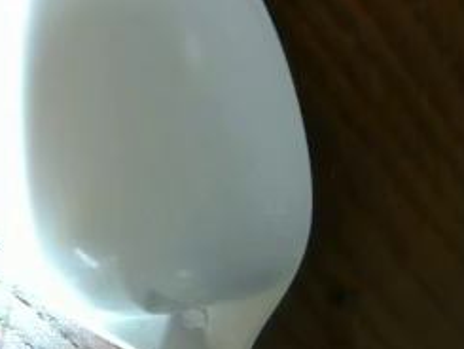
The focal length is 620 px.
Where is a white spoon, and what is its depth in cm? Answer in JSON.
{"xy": [122, 95], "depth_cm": 6.6}
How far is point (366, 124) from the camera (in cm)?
6.9
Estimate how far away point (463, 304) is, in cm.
8.2
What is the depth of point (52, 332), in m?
0.084
